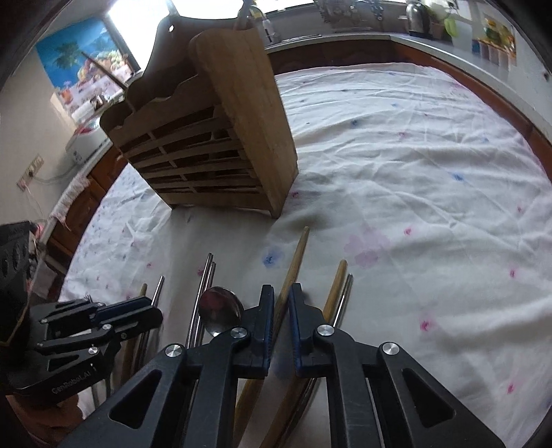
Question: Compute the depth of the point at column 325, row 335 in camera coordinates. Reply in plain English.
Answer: That's 0.071 m.

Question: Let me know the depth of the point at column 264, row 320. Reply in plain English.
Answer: 0.083 m or so.

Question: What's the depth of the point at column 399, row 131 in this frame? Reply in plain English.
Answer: Depth: 0.179 m.

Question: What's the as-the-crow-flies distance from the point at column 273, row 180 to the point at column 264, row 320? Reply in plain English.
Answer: roughly 0.099 m

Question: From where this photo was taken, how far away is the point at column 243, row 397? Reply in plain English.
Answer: The depth is 0.097 m.

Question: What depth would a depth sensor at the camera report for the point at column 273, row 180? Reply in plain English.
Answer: Roughly 0.148 m.

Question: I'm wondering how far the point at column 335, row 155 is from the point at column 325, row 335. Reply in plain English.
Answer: Estimated: 0.162 m.

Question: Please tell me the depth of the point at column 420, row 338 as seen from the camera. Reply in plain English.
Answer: I'd say 0.086 m.

